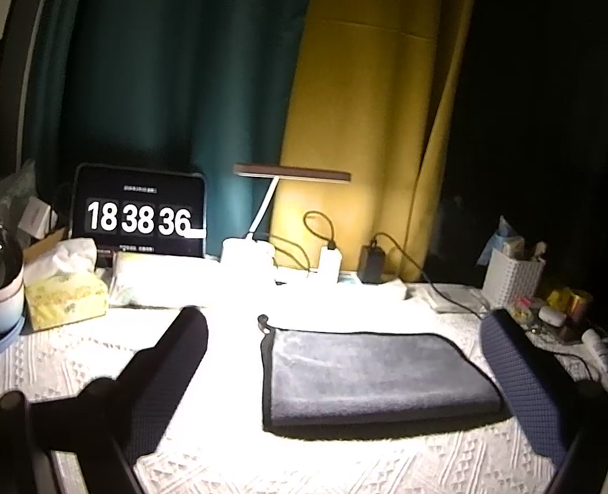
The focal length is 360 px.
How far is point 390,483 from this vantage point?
0.290m

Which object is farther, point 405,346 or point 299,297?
point 299,297

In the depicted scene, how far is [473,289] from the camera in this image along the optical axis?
775 mm

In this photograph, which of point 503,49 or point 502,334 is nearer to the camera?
point 502,334

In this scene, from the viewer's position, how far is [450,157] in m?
0.683

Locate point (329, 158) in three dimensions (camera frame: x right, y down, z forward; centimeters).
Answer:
(4.5, -16.2, 64.5)

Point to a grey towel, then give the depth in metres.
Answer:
[373,378], 0.438 metres

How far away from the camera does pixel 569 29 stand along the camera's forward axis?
0.613 meters

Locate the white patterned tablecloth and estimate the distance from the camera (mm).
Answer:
(320, 481), 289 mm

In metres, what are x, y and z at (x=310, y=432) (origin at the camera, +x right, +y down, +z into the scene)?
(0.003, 0.198, 0.349)

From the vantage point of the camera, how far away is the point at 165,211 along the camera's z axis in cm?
61.3

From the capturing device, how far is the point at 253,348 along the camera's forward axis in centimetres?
47.7

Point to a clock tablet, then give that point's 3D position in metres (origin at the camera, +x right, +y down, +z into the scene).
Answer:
(140,213), at (-0.290, -0.053, 0.591)

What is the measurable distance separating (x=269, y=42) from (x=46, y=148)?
1.550 ft

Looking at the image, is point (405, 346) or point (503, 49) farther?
point (503, 49)

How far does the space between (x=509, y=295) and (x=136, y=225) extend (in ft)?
2.433

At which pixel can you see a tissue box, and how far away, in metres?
(63, 296), 0.394 metres

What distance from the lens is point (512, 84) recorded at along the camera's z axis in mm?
648

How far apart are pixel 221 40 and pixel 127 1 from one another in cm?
21.6

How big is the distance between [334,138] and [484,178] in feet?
1.162

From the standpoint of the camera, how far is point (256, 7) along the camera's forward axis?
523 mm
